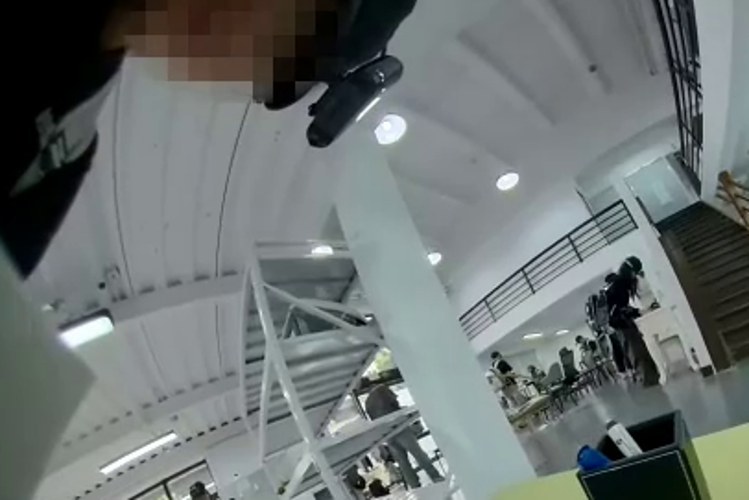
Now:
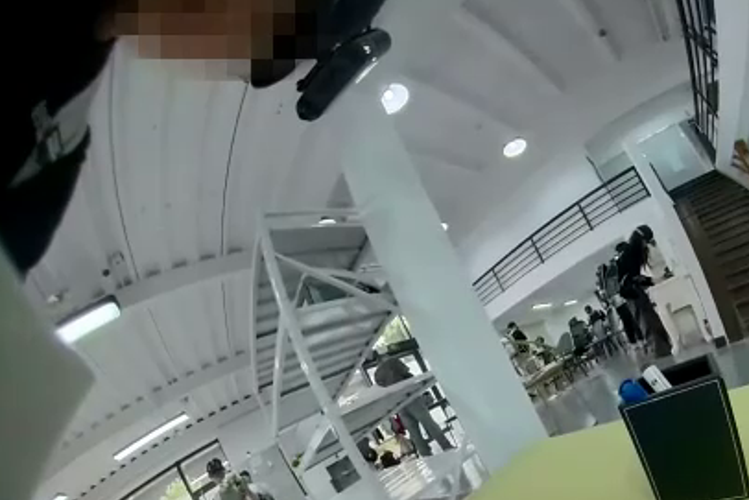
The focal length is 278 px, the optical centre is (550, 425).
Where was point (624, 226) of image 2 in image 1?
[613, 257]
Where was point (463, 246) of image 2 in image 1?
[456, 277]
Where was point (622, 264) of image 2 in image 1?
[611, 295]
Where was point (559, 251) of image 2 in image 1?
[550, 283]
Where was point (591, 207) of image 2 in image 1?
[581, 240]
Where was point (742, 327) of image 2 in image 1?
[729, 355]
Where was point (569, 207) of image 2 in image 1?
[559, 239]
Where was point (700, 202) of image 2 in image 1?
[685, 233]
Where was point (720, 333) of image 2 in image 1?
[706, 362]
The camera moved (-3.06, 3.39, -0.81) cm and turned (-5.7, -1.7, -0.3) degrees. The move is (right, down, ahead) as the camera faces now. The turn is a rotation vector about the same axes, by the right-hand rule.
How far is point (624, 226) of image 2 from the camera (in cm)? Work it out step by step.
Same point in image 1: (613, 257)
Lens distortion: too large to triangulate
Estimated depth: about 500.5 cm
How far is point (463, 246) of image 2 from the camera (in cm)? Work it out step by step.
Same point in image 1: (456, 277)
Lens distortion: too large to triangulate
Estimated depth: about 619.6 cm
